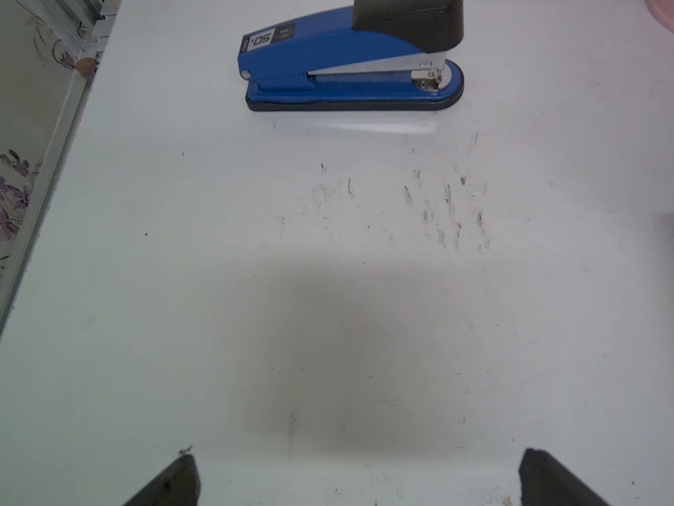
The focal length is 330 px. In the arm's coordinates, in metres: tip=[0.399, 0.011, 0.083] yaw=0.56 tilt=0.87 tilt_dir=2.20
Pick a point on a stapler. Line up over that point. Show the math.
Stapler: at (361, 56)
Spot straight below the gripper: (377, 451)
Offset right in the picture ≈ -0.002 m
Offset up in the picture ≈ 0.209 m
Picture right, in the arm's axes = (cos(yaw), sin(yaw)) = (cos(0.56), sin(0.56)) = (0.847, 0.531)
Picture up, in the arm's axes = (-sin(yaw), cos(yaw)) = (-0.531, 0.847)
Move = offset right × picture right + offset up × picture up = -0.002 × (0.847, 0.531) + 0.209 × (-0.531, 0.847) = (-0.113, 0.176) m
Goal = tip + move = (0.399, 0.011) + (-0.113, 0.176) = (0.286, 0.187) m
Distance to move = √((-0.113)² + 0.176²) = 0.209 m
Lined up before the move (within 0.02 m)? 0.209 ≥ 0.02, so no
